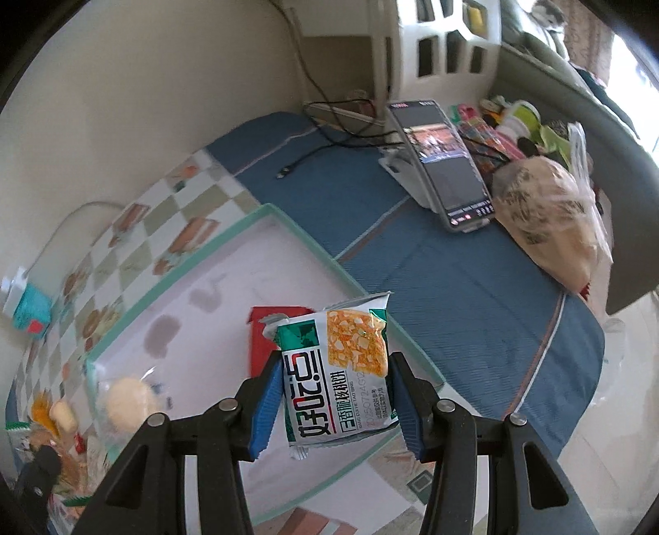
**How much distance separates the camera from pixel (223, 385)? Round it.**
around 19 centimetres

**Is distance camera to pixel (450, 131) smaller than 10 centimetres? Yes or no?**
no

**In this photo, does pixel (317, 296) lie less than 11 centimetres from the point the shot was taken from? Yes or no?**
no

**Please report the distance between the lens and pixel (471, 261). Round it.**
around 22 centimetres

**Which is the far one, pixel (468, 333) or pixel (421, 119)?**
pixel (421, 119)

**So how far is pixel (317, 296) from pixel (223, 385)? Round it.**
around 11 centimetres

